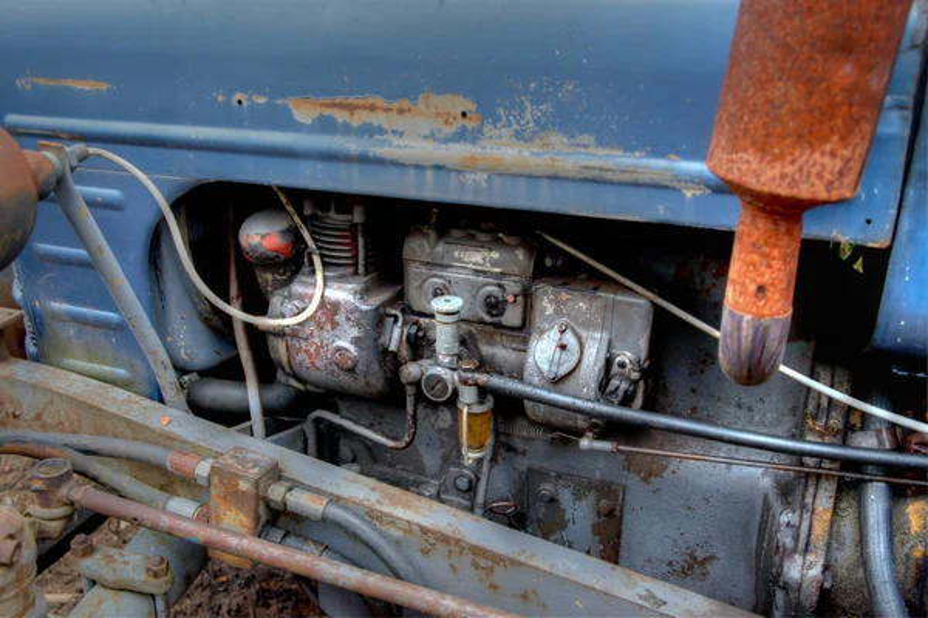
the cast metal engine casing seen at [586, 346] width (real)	0.5 ft.
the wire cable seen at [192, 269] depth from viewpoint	4.4 ft.
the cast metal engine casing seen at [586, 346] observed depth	4.1 ft.
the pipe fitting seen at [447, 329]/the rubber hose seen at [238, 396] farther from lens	The rubber hose.
